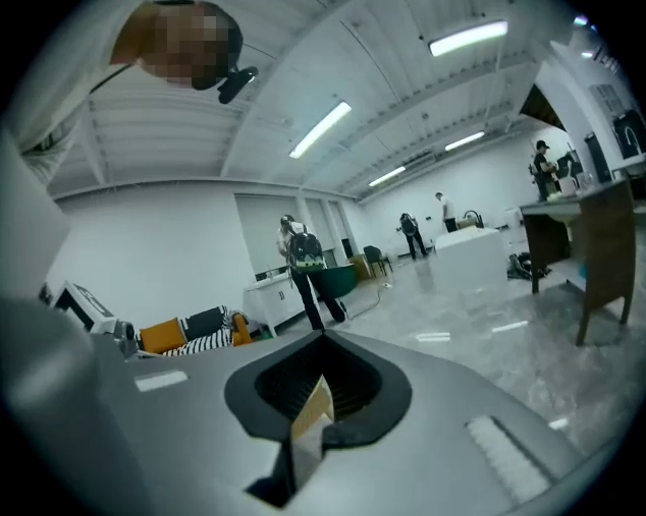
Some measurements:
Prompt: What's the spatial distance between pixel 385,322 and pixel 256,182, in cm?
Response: Just about 328.4cm.

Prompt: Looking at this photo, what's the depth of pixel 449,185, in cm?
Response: Its depth is about 349.2cm.

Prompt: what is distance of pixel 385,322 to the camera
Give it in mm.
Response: Pixel 385,322 sits about 1493mm away.

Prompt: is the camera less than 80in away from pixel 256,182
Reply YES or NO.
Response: NO

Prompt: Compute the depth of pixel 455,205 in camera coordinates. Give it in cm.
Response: 352.2cm from the camera.

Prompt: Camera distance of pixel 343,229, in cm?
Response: Its depth is about 486.0cm.

